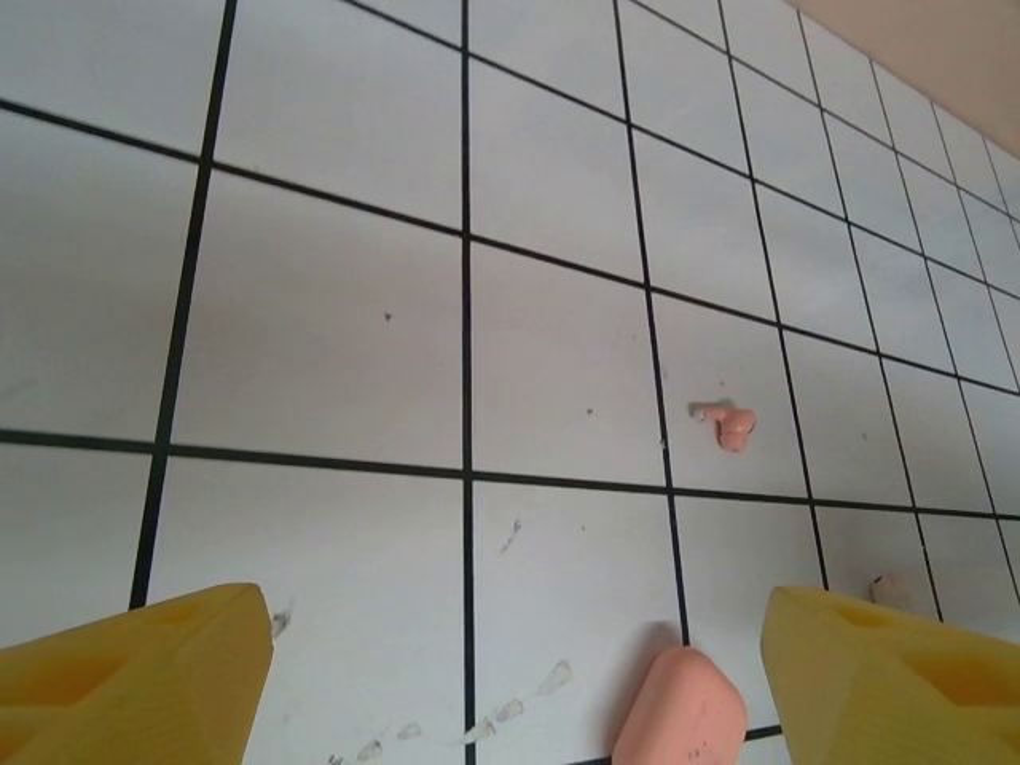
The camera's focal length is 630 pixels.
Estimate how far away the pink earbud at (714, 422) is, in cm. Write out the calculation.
Physical size ≈ 2.9 cm
Edges: (691, 415), (750, 434)
Apparent size = sqrt((750 - 691)^2 + (434 - 415)^2) = 62 px
Distance = focal length * physical size / apparent size = 630 * 2.9 / 62 = 29.5 cm
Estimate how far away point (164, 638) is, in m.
0.07
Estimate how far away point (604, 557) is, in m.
0.25
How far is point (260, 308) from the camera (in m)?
0.21
